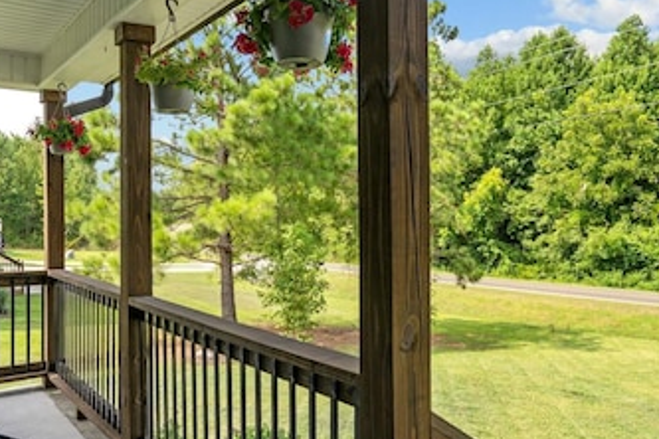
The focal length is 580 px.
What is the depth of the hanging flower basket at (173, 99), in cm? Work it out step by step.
Edges: (153, 99), (194, 99)
Actual span ≈ 21.0 cm
Span in pixels = 194 − 153 = 41 px
Depth = focal length × actual span ÷ span in pixels = 580 × 21.0 ÷ 41 = 297.1 cm
